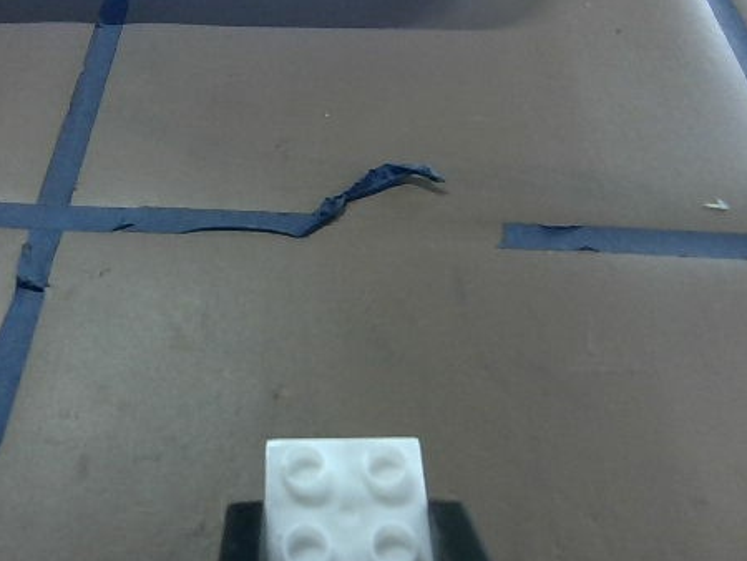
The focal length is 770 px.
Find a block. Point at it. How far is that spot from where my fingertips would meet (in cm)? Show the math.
Where the fingertips would meet: at (345, 551), depth ≈ 16.0 cm
Block: at (349, 555), depth ≈ 14.4 cm
Ahead = object depth - fingertip depth = 14.4 - 16.0 = -1.6 cm
Right of the fingertips ≈ -0.1 cm
Down from the fingertips ≈ -0.5 cm
Distance = √(ahead² + right² + down²) = √((-1.6)² + (-0.1)² + (-0.5)²) = 1.7 cm
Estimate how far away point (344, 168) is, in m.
0.248
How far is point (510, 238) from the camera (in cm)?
23.1
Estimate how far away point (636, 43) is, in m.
0.292
